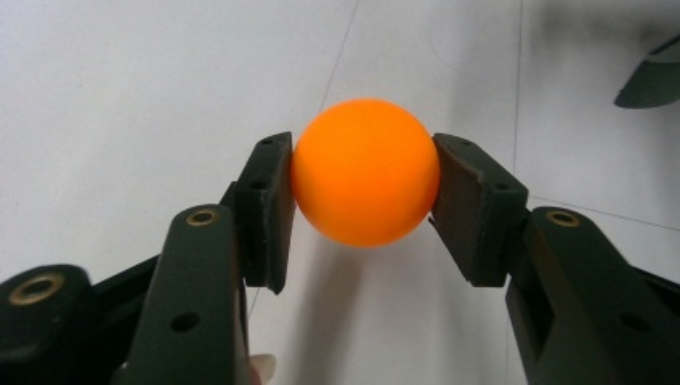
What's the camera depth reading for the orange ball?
That's 2.9 inches.
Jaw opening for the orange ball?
Around 1.4 inches across.
